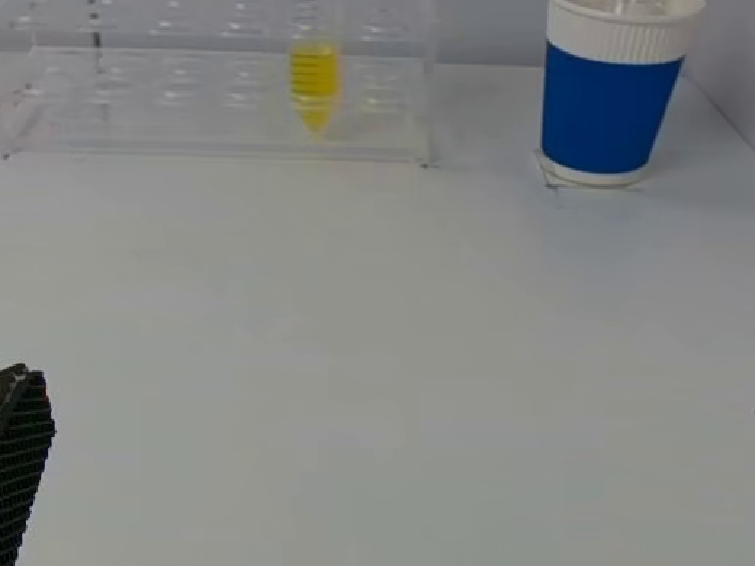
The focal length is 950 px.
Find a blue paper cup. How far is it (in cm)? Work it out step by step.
Pixel: (613, 52)
Opposite edges: (616, 185), (626, 14)
Size in the image = sqrt((626 - 616)**2 + (185 - 14)**2) = 171 px
Physical size ~ 8.8 cm
Depth = focal length * physical size / size in the image = 950 * 8.8 / 171 = 48.9 cm
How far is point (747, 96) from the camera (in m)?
0.562
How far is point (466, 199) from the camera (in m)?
0.487
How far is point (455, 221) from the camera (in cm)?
46.5
